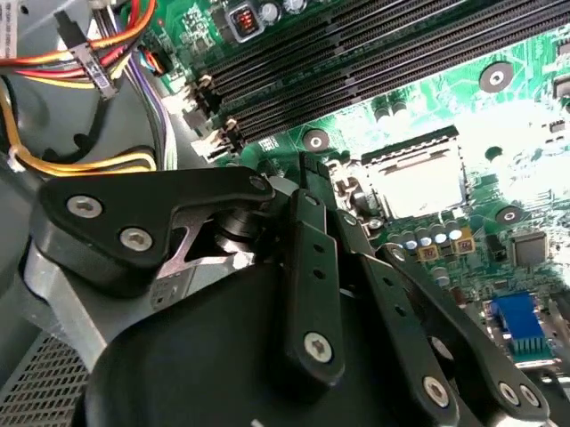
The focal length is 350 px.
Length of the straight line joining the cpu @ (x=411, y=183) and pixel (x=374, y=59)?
0.059 metres.
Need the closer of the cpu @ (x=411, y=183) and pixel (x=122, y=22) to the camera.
Pixel (x=122, y=22).
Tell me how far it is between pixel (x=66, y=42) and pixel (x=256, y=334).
0.099 metres.
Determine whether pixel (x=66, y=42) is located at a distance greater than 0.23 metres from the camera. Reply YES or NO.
NO.
